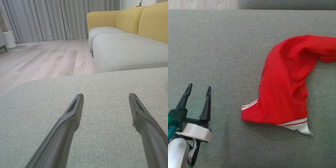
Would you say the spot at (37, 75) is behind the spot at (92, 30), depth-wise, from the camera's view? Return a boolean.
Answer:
False
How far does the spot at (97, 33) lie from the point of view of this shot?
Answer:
Looks like 1.67 m.
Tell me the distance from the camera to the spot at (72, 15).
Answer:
Maybe 3.28 m.
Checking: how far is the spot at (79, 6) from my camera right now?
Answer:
Close to 3.17 m.
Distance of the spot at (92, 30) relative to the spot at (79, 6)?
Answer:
Straight line: 1.49 m.
